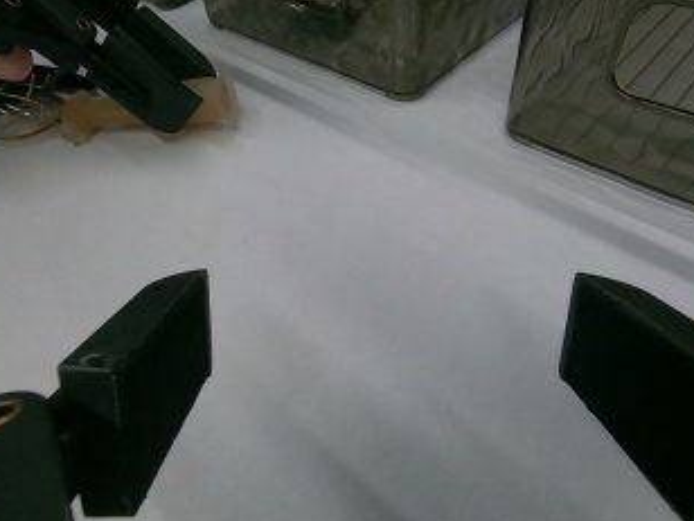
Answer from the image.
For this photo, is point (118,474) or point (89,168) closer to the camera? Point (118,474)
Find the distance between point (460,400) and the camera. Around 13.1 cm
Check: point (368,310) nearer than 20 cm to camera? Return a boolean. True
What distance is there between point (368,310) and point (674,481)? Around 9.2 cm
